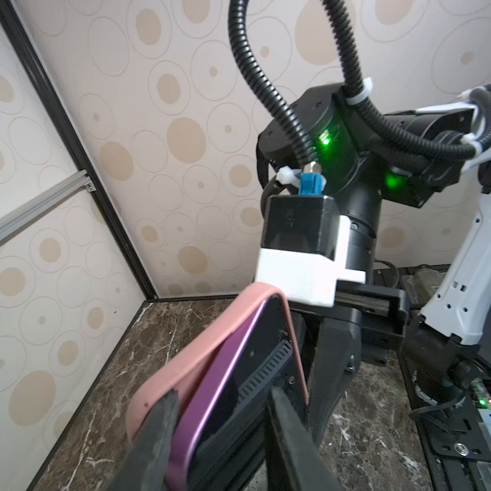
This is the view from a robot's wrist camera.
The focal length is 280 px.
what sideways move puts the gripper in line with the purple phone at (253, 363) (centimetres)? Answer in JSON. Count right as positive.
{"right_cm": 1.3}

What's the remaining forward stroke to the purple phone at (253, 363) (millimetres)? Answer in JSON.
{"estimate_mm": 9}

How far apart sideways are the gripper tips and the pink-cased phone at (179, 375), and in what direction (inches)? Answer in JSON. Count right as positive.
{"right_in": -0.5}

